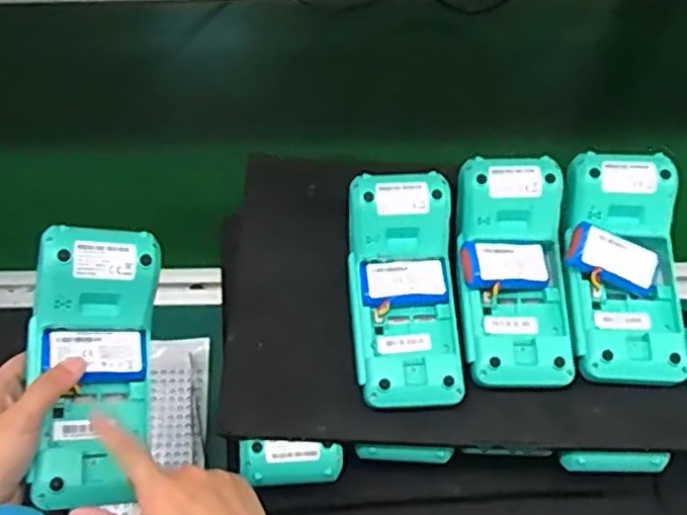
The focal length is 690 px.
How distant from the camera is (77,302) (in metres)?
0.451

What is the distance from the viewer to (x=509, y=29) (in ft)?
3.212

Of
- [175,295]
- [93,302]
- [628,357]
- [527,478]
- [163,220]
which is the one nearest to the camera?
[93,302]

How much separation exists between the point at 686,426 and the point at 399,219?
0.827 ft

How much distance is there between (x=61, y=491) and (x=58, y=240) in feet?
0.513

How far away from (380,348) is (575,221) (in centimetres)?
18.4

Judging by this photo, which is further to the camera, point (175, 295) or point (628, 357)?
point (175, 295)

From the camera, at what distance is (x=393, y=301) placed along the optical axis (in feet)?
1.752

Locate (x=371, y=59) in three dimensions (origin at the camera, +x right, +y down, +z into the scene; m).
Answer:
(0.039, -0.273, 0.951)

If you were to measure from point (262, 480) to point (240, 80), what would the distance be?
2.118 feet

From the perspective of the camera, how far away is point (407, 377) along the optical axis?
1.659ft

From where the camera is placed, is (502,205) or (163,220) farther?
(163,220)

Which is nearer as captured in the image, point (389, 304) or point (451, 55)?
point (389, 304)

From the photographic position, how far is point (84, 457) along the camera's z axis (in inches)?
17.16

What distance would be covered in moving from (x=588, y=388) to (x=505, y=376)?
2.65 inches

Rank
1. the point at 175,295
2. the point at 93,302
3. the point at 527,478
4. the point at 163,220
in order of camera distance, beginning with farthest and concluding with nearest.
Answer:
the point at 163,220, the point at 175,295, the point at 527,478, the point at 93,302

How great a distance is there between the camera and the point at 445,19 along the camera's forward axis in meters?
0.954

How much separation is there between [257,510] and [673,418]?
0.308m

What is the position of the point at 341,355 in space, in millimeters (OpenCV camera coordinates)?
(-2, 76, 536)

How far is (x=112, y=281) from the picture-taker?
456 mm

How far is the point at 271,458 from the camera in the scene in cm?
50.9

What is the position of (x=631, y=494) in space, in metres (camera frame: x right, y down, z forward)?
(0.248, 0.204, 0.611)

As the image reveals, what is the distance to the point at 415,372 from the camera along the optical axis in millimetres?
509
